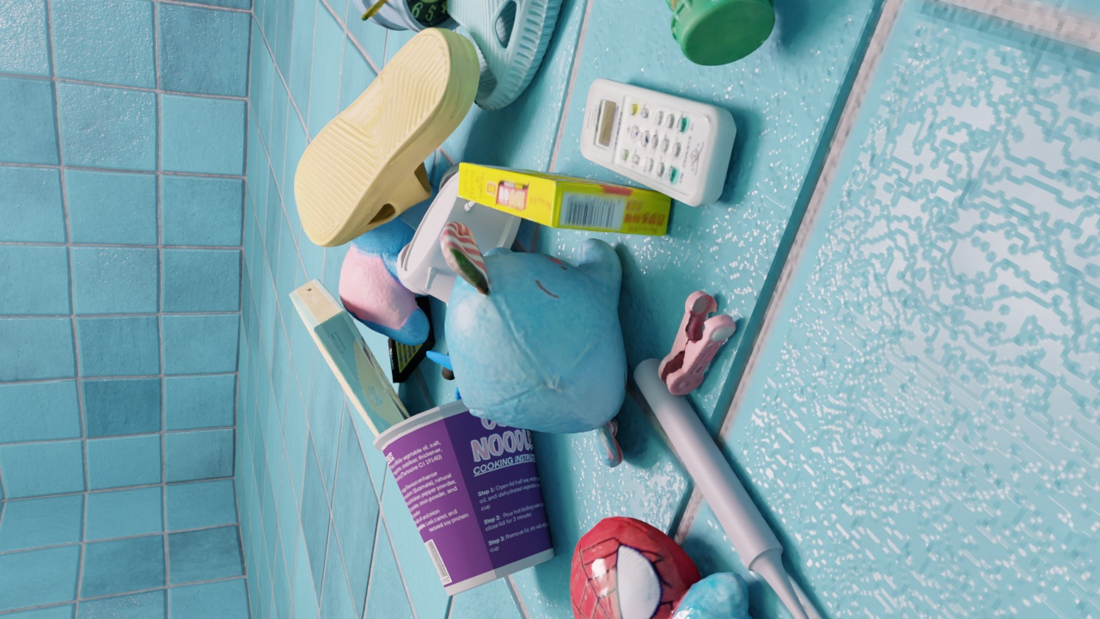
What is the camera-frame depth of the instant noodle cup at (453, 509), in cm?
59.5
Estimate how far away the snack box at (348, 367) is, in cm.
85.5
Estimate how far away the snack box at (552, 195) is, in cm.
49.2
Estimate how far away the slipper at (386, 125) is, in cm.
67.6
